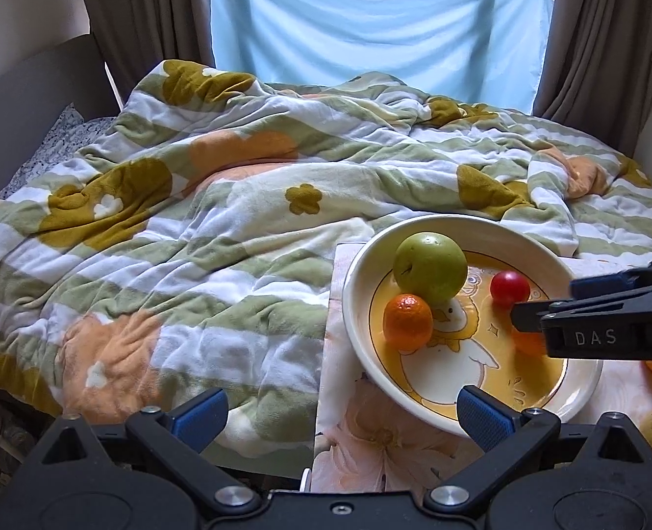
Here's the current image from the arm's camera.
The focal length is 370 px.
[INFO] the point at <473, 165> range from camera: 792 millimetres
[INFO] est. distance the point at <191, 159> to the point at <473, 165>: 631 millimetres
[INFO] nearest pick (the point at <429, 331>, the point at <510, 147>): the point at <429, 331>
[INFO] the point at <191, 159> depth beyond the point at <233, 324>: 242 millimetres
[INFO] the point at <313, 54> z distance from camera: 1249 millimetres
[INFO] depth at the point at <269, 94>: 788 millimetres
